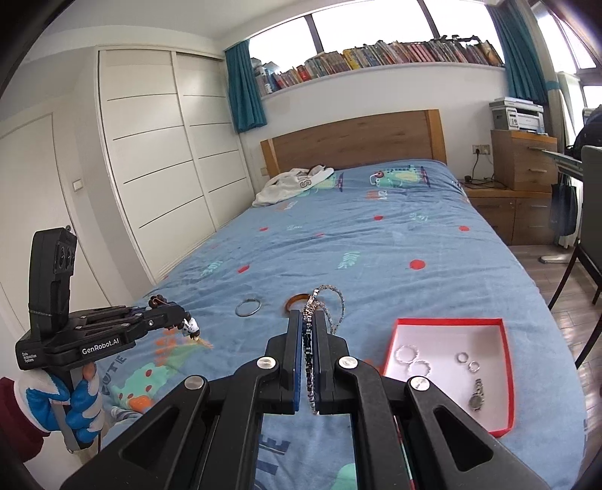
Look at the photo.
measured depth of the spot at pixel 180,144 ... 5 ft.
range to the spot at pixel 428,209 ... 3 ft.
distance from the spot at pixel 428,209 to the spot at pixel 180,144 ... 5 ft.
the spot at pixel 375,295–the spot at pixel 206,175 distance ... 6 ft.
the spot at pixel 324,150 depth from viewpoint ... 6 ft.
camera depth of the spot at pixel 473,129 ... 4 ft.
